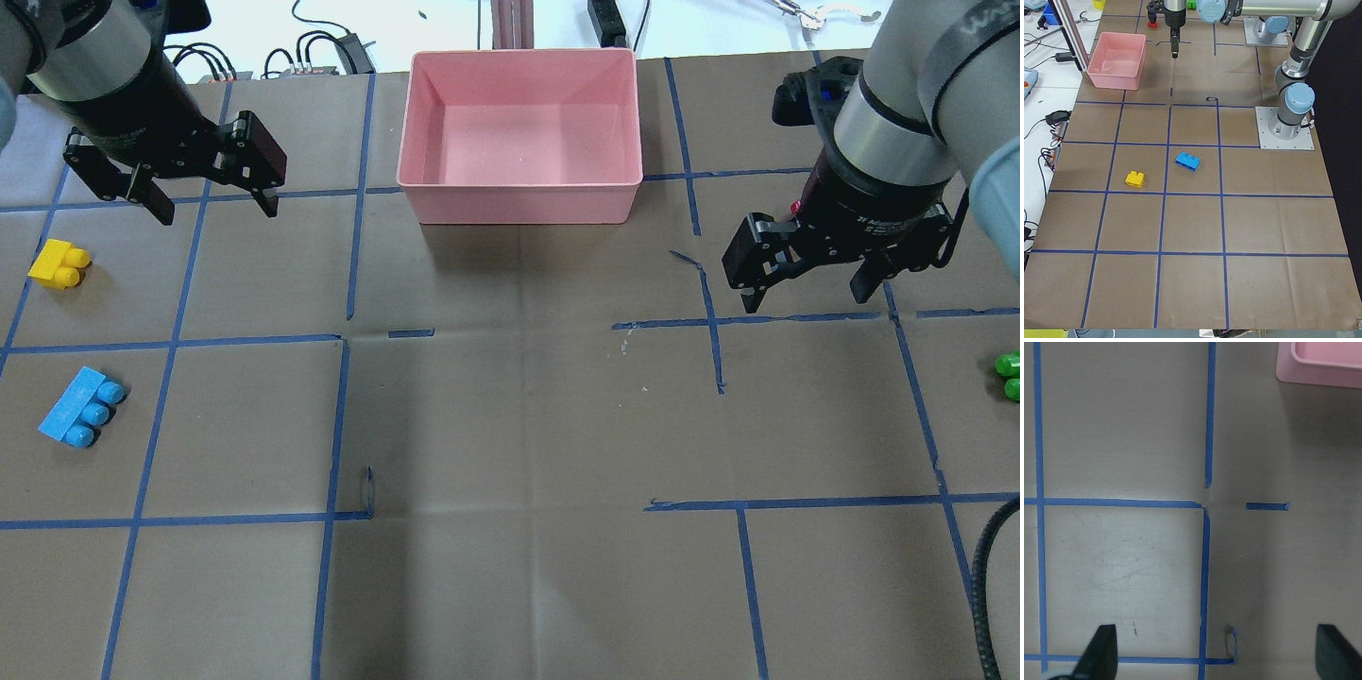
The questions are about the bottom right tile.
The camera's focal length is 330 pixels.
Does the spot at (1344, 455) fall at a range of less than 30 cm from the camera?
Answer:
Nope.
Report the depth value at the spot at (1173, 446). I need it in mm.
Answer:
464 mm.
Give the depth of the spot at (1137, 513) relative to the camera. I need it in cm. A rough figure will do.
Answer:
47 cm.
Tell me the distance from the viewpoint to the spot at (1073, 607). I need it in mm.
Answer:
489 mm.
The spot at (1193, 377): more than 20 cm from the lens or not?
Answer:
Yep.
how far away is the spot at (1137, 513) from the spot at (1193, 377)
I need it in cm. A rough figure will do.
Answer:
21 cm.
